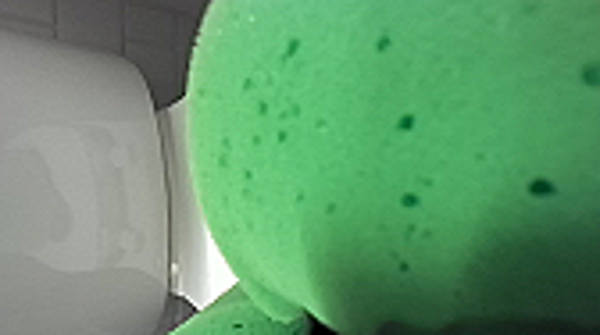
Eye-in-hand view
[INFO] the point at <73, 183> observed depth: 306 millimetres
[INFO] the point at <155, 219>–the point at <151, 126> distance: 103 millimetres
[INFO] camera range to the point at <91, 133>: 319 millimetres
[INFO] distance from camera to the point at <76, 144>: 312 millimetres
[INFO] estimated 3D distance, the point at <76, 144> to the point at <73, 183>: 40 millimetres
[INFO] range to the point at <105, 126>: 327 millimetres
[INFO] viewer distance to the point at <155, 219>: 340 millimetres
